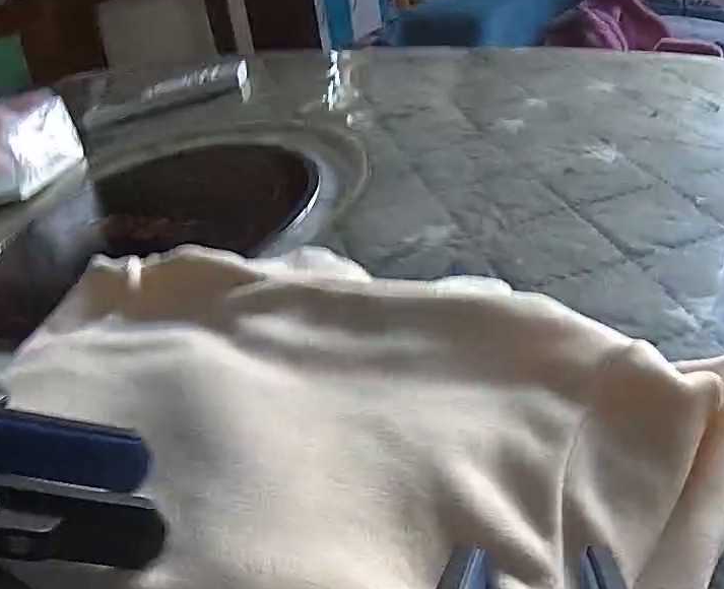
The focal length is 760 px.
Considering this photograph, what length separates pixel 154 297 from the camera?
30.2 cm

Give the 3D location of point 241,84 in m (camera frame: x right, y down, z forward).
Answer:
(-0.113, -0.187, 0.655)

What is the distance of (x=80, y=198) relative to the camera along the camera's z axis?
19.94 inches

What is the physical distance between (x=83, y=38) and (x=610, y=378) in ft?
9.656

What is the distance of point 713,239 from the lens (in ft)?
0.954

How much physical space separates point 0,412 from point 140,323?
0.106 m

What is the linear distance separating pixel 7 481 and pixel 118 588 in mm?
38

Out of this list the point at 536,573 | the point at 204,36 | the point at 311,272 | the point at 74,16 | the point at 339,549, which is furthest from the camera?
the point at 204,36

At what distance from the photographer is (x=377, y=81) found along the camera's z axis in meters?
0.582

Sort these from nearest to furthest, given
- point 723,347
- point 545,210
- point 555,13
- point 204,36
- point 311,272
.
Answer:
1. point 723,347
2. point 311,272
3. point 545,210
4. point 555,13
5. point 204,36

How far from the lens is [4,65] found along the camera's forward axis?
12.444ft

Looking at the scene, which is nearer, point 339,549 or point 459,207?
point 339,549

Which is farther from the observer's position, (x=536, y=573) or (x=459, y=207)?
(x=459, y=207)

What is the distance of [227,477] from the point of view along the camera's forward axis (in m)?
0.195

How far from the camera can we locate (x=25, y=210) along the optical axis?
1.698 ft

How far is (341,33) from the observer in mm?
3330

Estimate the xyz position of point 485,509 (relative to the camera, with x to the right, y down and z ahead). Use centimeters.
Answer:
(2.8, 5.0, 16.8)

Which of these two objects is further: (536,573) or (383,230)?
(383,230)

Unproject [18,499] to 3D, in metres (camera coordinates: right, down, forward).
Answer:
(-0.082, 0.044, 0.158)

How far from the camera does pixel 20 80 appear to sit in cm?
388.1

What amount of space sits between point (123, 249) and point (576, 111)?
280 mm

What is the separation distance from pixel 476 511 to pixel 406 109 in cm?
38.1

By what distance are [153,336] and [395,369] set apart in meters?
0.098
